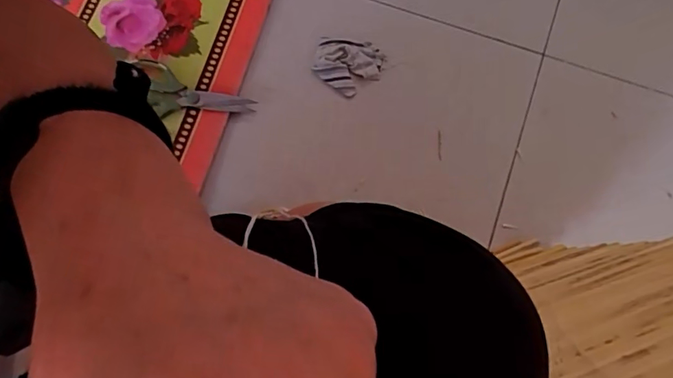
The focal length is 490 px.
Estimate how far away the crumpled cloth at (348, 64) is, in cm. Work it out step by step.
Opposite edges: (311, 68), (383, 68)
Physical span ≈ 11.1 cm
Apparent span = 383 - 311 = 72 px
Depth = focal length · physical span / apparent span = 490 · 11.1 / 72 = 75.5 cm
